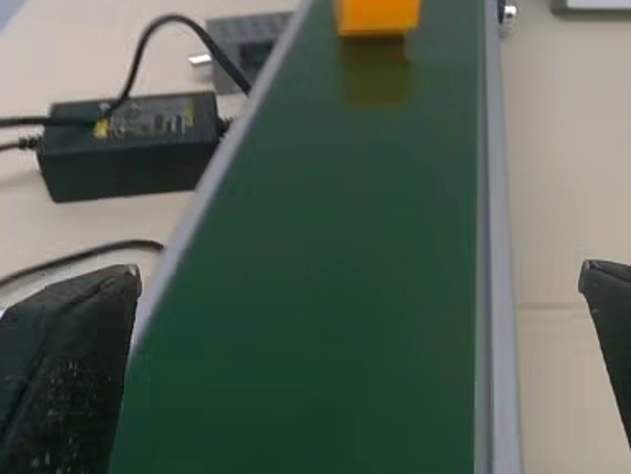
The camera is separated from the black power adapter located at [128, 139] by thirty-four centimetres.
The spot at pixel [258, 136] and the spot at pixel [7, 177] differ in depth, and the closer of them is the spot at pixel [258, 136].
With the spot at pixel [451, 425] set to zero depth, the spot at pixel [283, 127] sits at ten centimetres.
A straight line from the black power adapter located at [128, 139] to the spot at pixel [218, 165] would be thirteen centimetres long.
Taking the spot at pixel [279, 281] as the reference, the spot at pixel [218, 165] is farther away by five centimetres.
